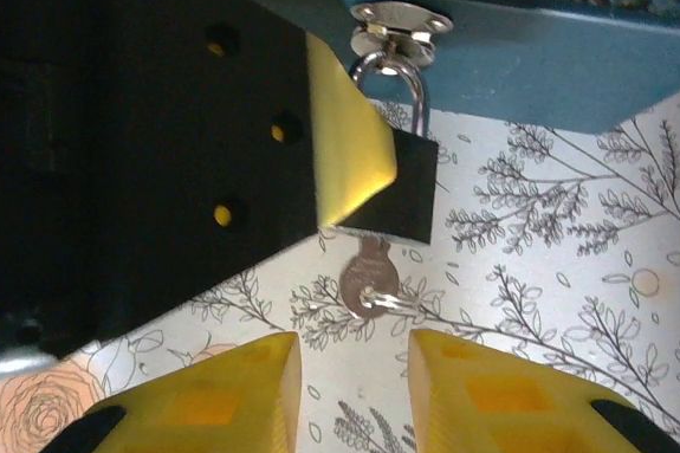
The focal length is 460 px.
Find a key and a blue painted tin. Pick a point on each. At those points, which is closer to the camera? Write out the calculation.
Key: pixel (369, 283), depth ≈ 15.5 cm
Blue painted tin: pixel (523, 60), depth ≈ 12.1 cm
Comparison: 12.1 < 15.5
Closer to the camera: blue painted tin
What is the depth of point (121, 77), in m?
0.063
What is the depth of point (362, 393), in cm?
14.9
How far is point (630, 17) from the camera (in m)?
0.097
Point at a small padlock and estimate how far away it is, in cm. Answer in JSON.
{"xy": [420, 108], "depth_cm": 12.8}
